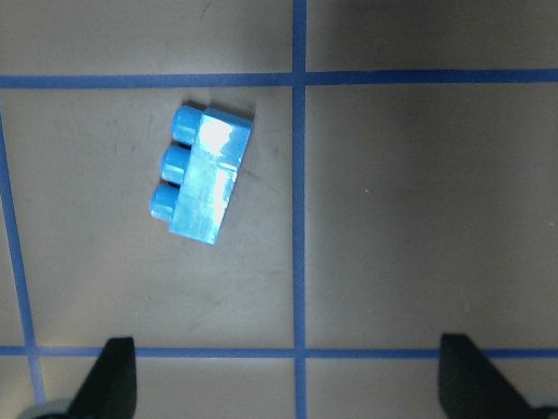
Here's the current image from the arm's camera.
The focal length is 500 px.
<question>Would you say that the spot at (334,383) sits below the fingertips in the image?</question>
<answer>yes</answer>
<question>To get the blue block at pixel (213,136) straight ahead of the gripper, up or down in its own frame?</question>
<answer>up</answer>
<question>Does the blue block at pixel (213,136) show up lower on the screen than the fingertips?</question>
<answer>no</answer>
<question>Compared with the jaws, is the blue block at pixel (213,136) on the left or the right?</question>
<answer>left</answer>
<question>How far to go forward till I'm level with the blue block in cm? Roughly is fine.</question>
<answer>around 21 centimetres</answer>
